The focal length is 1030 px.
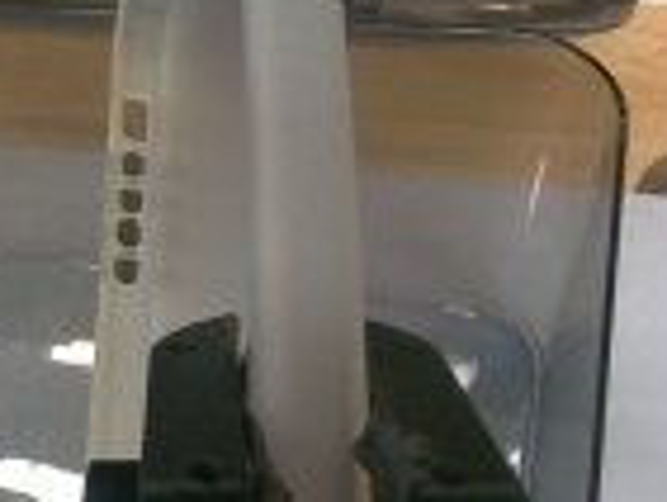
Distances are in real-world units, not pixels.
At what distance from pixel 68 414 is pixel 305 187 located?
19.6 cm

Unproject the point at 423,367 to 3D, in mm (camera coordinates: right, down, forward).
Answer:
(8, 11, 98)

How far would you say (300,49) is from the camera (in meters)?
0.106

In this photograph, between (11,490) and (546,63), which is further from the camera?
(11,490)

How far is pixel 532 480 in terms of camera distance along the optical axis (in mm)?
253

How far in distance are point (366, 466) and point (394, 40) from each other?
0.142m

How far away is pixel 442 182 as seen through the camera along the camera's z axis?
312 mm

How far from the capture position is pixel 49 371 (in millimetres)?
281

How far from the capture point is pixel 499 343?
11.02 inches

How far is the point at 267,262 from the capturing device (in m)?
0.094

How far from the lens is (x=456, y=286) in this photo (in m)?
0.291

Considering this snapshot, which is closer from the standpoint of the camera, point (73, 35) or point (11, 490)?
point (73, 35)

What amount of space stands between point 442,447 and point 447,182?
0.767 feet

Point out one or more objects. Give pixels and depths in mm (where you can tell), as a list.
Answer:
- hinged lid (484, 182): 311 mm
- white-cased tablet (224, 144)

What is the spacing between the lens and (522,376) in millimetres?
275

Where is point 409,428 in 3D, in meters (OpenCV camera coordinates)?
(0.006, 0.015, 0.085)

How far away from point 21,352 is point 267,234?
0.690 ft
